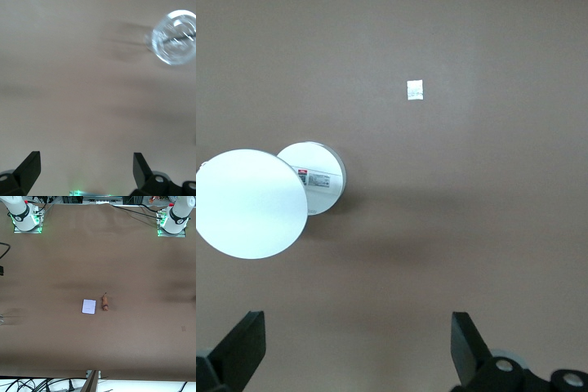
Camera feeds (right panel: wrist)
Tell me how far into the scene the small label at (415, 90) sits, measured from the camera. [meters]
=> Roughly 0.50m
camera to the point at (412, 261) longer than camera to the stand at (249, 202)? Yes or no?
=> Yes
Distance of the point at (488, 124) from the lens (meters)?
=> Roughly 0.52m
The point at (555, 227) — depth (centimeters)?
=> Roughly 55cm
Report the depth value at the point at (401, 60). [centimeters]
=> Roughly 49cm
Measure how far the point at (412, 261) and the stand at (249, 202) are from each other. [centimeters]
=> Roughly 32cm
